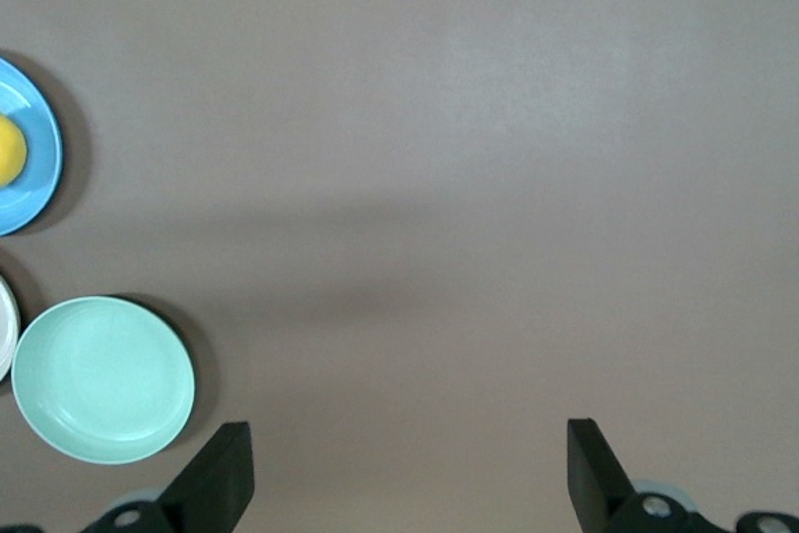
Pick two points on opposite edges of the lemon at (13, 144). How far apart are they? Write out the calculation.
True span ~ 5.8 cm
Opposite edges: (13, 123), (13, 180)
Span in the image = 180 - 123 = 57 px
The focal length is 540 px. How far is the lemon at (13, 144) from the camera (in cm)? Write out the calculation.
Depth = focal length * true span / span in the image = 540 * 5.8 / 57 = 54.9 cm
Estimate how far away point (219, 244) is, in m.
0.591
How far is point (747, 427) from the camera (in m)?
0.636
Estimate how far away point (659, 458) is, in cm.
64.3
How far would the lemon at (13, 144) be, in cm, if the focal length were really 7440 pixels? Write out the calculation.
Depth = focal length * true span / span in the image = 7440 * 5.8 / 57 = 757.1 cm
